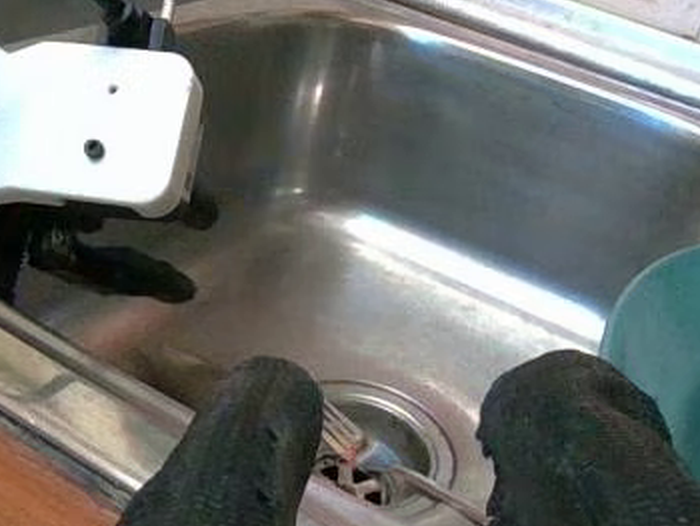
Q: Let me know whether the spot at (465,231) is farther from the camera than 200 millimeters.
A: yes
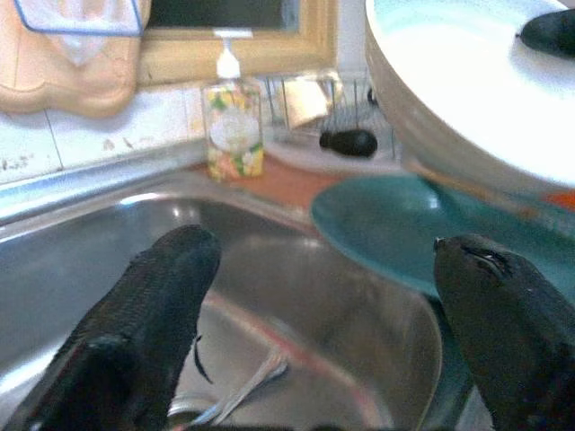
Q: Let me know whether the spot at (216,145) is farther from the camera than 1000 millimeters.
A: no
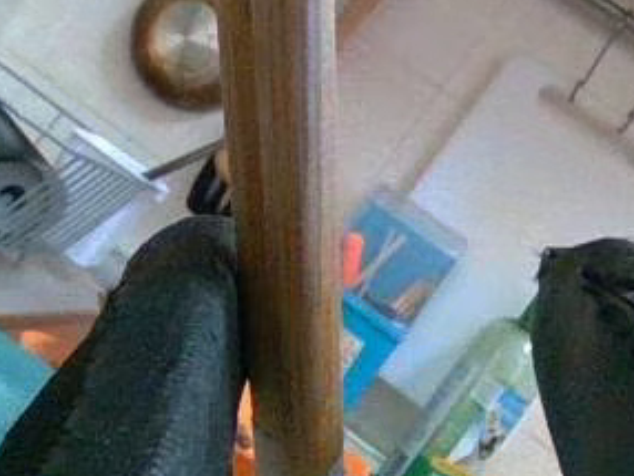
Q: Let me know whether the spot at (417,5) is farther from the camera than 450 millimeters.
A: yes
